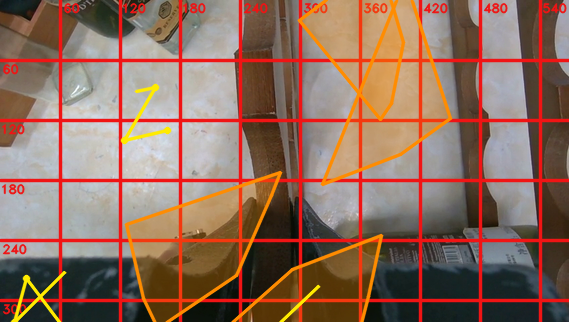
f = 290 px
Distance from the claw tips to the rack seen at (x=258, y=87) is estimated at 6.2 cm.
